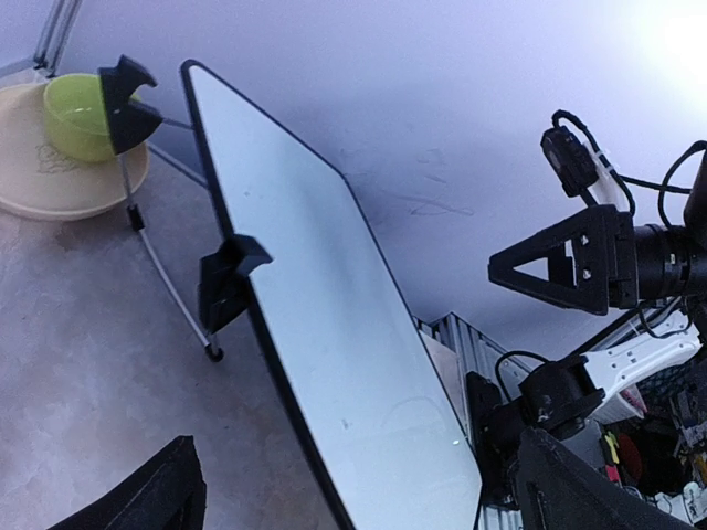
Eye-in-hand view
In this wrist-camera shot, is the tan plate @ (x=45, y=184) to the right or the left of the whiteboard @ (x=371, y=414)?
(A) left
(B) right
Answer:
A
Compared to the whiteboard @ (x=371, y=414), does the yellow-green bowl @ (x=74, y=110) lie to the left or the right in this wrist-camera image?
(A) right
(B) left
Answer:
B
Given the tan plate @ (x=45, y=184), is the whiteboard @ (x=371, y=414) down or up from it in the picture?
(A) down
(B) up
Answer:
A
When the whiteboard @ (x=371, y=414) is moved to the yellow-green bowl @ (x=74, y=110), is the motion up or down in the image?
(A) up
(B) down
Answer:
A
